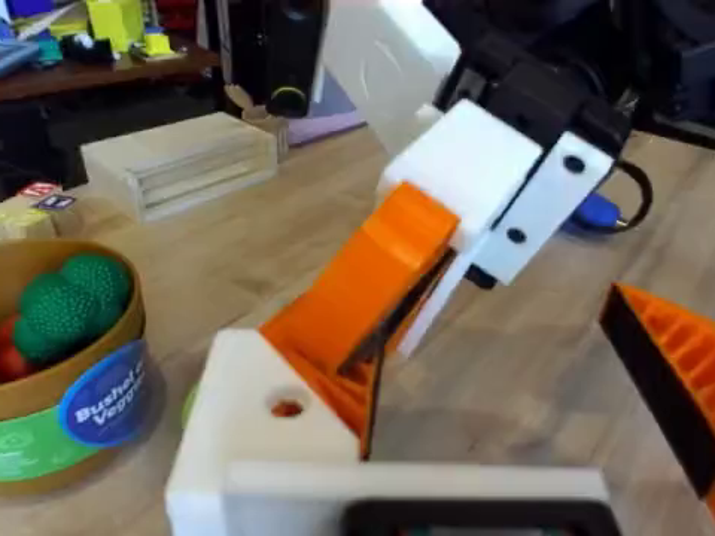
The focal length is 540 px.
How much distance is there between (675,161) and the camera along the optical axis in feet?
2.550

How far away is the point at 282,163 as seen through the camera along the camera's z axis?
2.319 ft

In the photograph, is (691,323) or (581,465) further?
(581,465)

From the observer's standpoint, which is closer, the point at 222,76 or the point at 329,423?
the point at 329,423

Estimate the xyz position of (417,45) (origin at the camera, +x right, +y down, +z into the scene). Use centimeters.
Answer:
(2.4, -9.0, 22.1)

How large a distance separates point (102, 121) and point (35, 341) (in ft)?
9.215

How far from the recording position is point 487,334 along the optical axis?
0.447 metres

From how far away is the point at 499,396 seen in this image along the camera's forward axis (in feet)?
1.283

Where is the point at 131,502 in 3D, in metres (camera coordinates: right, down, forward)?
(-0.129, 0.135, 0.310)

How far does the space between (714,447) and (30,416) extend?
0.281 meters

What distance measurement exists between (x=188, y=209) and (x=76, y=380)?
0.351m

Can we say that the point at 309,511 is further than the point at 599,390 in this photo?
No

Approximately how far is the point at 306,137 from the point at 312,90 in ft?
1.510

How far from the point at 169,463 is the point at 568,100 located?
298 mm

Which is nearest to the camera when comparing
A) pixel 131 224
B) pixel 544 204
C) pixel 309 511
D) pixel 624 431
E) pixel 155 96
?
pixel 309 511

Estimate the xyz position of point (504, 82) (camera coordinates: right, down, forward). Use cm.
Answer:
(4.8, -6.1, 18.0)

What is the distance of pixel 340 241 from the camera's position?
557 millimetres

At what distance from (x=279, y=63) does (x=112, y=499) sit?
26.4 cm

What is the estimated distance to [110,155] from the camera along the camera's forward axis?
0.580m

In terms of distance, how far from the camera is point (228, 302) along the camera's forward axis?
464 millimetres

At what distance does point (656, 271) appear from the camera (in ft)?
1.765

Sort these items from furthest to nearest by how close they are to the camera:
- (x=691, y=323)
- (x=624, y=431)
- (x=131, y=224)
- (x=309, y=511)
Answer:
(x=131, y=224)
(x=624, y=431)
(x=691, y=323)
(x=309, y=511)

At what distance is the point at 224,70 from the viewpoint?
2732mm
